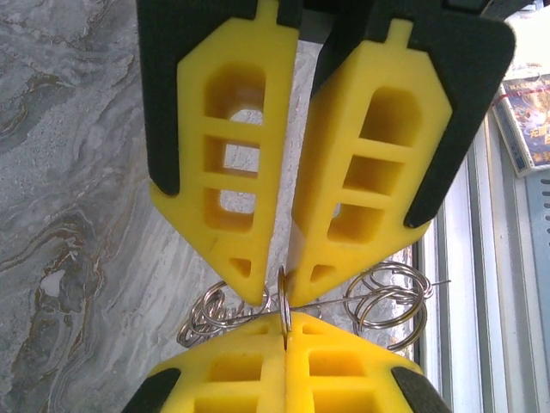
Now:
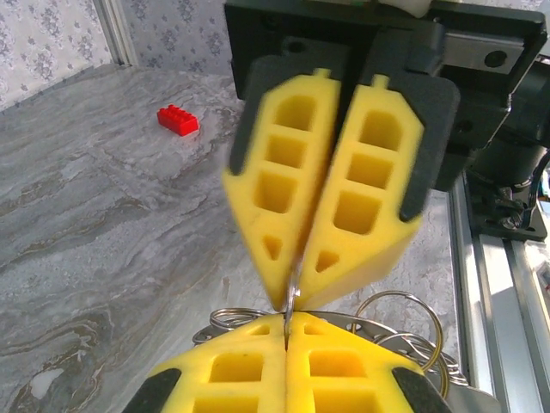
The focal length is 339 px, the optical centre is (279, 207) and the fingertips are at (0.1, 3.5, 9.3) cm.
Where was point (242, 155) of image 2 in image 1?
[173, 169]
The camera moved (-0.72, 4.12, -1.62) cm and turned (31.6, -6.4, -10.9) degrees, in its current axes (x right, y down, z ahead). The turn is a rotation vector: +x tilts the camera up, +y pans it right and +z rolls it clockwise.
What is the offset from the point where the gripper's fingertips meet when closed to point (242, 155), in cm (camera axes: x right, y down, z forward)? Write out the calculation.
Match in image 1: (173, 169)
Lens distortion: small
With the camera's turn undone = (173, 169) rotated by (-31.6, 6.4, 10.9) degrees = (198, 346)
Disparity in y = 346 - 155 = 191 px
Pixels from centre = 346 - 207 = 139 px
Depth = (focal length * move down - pixels from centre * move ahead) / disparity = (339 * 4.12 - 139 * (-1.62)) / 191 = (1396.68 - (-225.18)) / 191 = 1621.86 / 191 = 8.5 cm
Right of the camera = (x - centre x) * depth / focal length = (242 - 279) * 8.5 / 339 = -0.9 cm
Down from the camera = (y - centre y) * depth / focal length = (155 - 207) * 8.5 / 339 = -1.3 cm
Offset = (right, down, depth) - fingertips = (-0.9, -1.3, 8.5) - (0.1, 3.5, 9.3) = (-1.0, -4.8, -0.8) cm
Between the fingers? no
